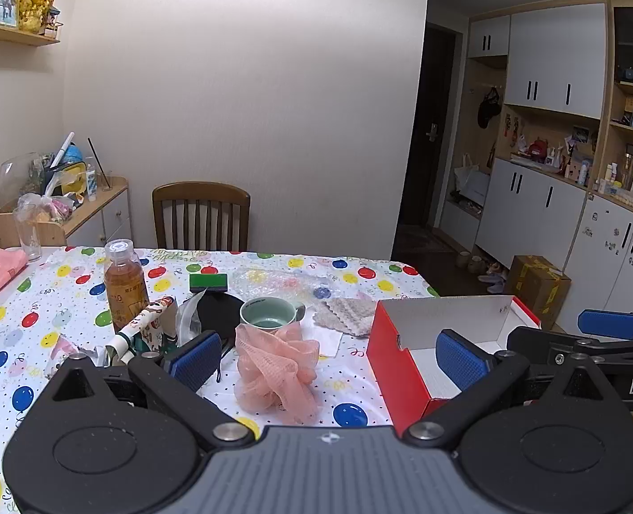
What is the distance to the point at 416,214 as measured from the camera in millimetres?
3295

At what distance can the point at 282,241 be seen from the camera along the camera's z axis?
5.002ft

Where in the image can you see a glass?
(29, 233)

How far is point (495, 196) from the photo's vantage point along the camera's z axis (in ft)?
7.704

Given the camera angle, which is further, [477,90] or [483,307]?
[477,90]

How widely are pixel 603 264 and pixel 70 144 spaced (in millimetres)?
2733

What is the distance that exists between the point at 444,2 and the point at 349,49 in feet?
6.473

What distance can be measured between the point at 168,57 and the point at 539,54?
92.20 inches

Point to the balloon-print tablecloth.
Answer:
(43,313)

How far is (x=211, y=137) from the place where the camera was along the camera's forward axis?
1.269 m

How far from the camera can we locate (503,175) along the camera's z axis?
2251 mm

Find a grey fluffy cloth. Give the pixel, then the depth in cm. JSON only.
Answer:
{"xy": [346, 313], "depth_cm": 60.7}

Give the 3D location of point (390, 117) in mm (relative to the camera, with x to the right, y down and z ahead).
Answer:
(325, -616, 1356)

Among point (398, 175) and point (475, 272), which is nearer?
point (398, 175)

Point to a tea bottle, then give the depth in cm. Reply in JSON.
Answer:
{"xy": [125, 286], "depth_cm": 40.3}

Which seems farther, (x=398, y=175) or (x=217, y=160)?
(x=398, y=175)

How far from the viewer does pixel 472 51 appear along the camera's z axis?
239.4cm

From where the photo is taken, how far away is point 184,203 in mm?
1349

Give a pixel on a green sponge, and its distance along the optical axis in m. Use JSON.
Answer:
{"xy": [208, 282], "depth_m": 0.554}

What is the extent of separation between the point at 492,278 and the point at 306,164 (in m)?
1.803

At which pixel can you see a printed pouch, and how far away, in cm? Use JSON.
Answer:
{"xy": [147, 322], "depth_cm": 40.6}

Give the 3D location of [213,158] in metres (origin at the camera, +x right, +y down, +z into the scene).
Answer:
(-0.431, -0.409, 1.308)

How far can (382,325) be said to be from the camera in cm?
46.2
